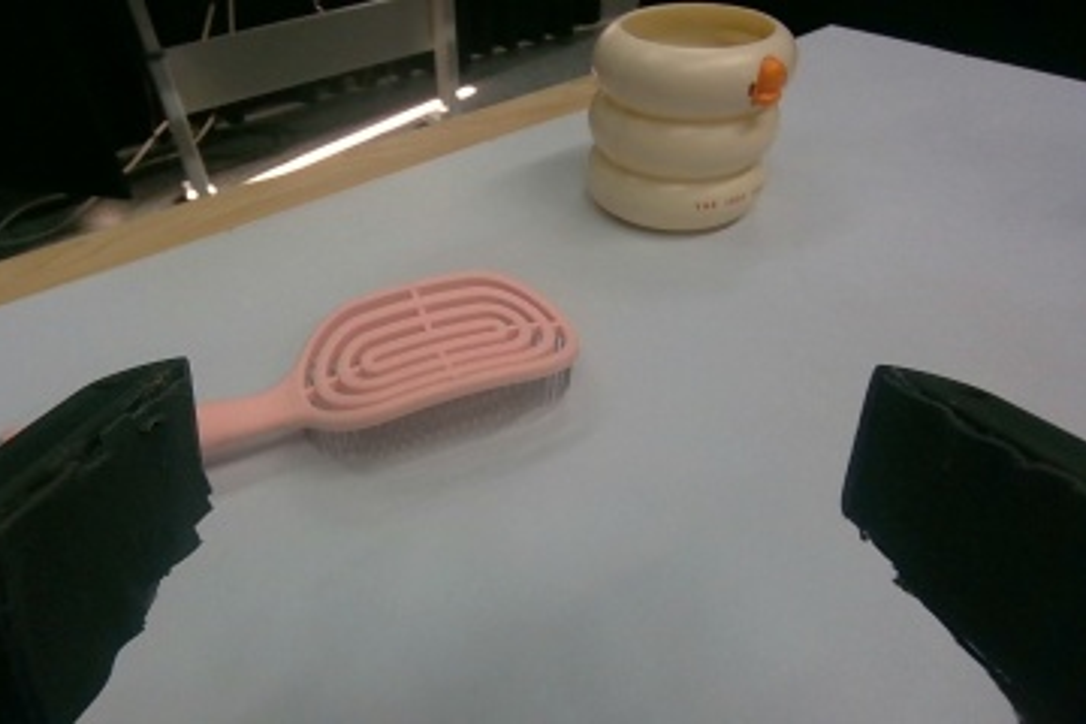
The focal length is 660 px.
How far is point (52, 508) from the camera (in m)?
0.061
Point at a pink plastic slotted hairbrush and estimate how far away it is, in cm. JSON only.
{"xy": [441, 354], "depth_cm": 25.7}
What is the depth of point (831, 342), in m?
0.297
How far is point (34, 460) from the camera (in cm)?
6.4
